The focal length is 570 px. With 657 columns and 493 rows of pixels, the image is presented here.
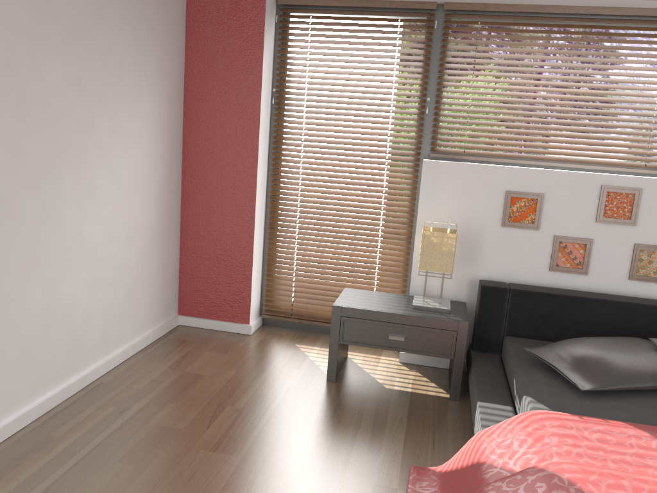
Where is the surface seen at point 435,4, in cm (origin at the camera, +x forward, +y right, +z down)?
(329, 62, -140)

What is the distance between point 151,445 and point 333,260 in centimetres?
173

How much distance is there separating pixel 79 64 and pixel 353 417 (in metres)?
2.02

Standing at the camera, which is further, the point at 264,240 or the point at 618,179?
the point at 264,240

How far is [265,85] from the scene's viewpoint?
3.49 m

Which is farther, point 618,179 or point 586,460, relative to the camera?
point 618,179

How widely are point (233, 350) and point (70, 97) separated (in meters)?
1.66

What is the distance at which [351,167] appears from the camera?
3553 mm

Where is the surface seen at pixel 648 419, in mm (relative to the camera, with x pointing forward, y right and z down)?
(2181, 1226, 663)

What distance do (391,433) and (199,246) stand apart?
5.83ft

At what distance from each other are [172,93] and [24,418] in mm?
1942

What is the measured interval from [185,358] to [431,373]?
140cm

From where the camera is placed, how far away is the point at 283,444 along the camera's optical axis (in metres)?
2.39

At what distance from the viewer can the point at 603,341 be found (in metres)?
2.60

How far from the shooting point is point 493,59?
3.36 metres

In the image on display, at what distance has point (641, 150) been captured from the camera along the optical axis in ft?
10.6

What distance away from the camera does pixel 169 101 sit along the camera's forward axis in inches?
132

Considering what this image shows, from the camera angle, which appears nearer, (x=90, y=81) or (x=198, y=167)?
(x=90, y=81)

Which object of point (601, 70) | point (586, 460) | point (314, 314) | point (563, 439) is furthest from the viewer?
point (314, 314)

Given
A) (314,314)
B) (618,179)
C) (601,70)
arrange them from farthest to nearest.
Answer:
(314,314), (601,70), (618,179)

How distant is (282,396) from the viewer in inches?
112

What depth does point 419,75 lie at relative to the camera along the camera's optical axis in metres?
3.40

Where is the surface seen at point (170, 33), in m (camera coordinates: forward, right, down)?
(3.28, -0.91, -1.23)
